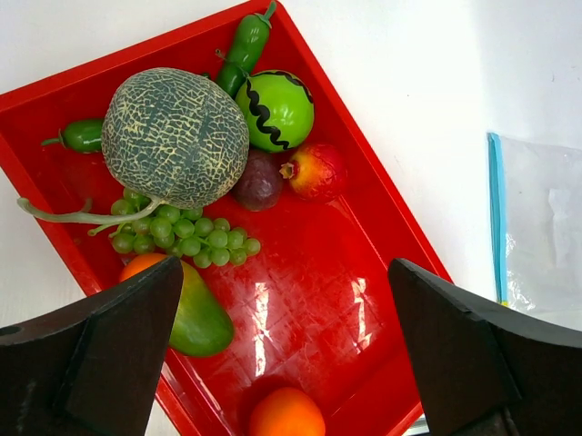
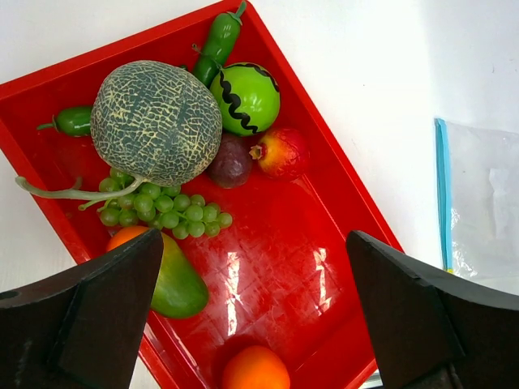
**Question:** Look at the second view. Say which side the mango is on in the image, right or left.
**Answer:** Left

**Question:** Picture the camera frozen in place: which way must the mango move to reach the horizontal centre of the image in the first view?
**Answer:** Right

